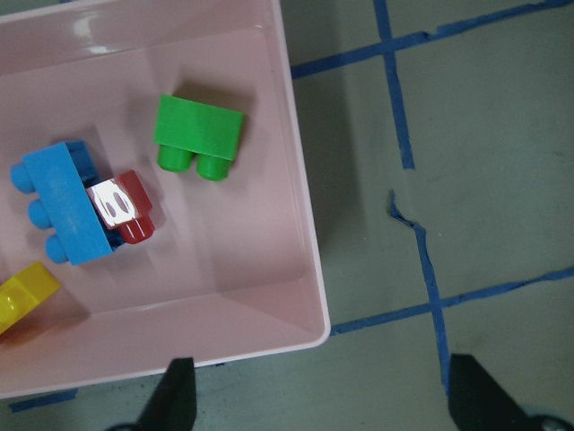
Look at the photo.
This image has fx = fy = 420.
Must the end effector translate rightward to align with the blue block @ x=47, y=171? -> Nope
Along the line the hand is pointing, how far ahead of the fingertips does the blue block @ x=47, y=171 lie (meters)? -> 0.193 m
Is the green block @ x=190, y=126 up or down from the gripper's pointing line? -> Up
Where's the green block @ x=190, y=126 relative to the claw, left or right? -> Left
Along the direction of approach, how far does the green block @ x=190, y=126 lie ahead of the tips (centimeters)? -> 19.3 cm
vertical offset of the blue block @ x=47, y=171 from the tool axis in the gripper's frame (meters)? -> 0.074 m up
